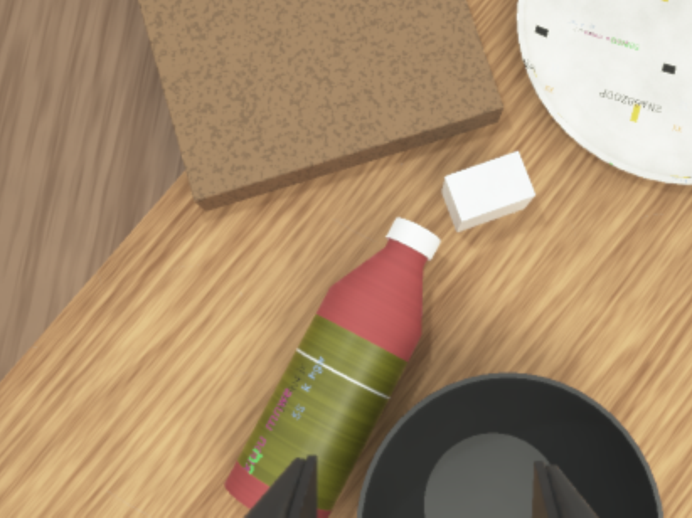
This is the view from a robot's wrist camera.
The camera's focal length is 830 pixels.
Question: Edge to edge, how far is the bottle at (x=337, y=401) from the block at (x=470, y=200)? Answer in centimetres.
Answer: 1.6

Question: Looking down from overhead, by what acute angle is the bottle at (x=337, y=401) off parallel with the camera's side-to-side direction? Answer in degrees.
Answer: 62

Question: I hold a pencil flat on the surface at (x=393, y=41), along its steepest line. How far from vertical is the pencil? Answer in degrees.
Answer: 90

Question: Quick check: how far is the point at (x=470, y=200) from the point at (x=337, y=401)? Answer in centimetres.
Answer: 13.7

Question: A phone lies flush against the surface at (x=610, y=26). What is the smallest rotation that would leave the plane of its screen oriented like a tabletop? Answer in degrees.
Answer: 0

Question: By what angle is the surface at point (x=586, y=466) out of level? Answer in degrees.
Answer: 54

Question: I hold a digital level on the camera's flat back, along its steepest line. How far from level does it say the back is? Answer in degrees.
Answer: 8

